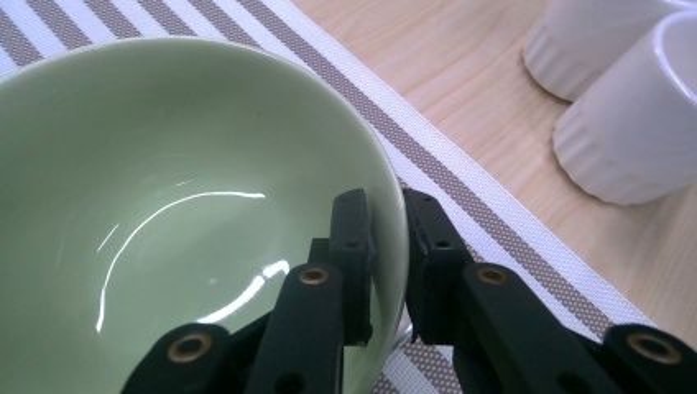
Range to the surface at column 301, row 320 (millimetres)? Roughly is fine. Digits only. 58
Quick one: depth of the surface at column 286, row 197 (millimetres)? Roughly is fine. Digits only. 154
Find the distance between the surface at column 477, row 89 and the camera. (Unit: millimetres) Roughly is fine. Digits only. 208
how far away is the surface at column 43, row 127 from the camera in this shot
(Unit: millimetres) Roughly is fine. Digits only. 94
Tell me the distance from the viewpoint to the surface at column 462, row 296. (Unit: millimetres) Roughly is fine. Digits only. 68
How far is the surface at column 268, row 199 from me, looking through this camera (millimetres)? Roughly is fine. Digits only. 158
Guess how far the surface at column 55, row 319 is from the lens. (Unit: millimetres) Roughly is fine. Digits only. 106
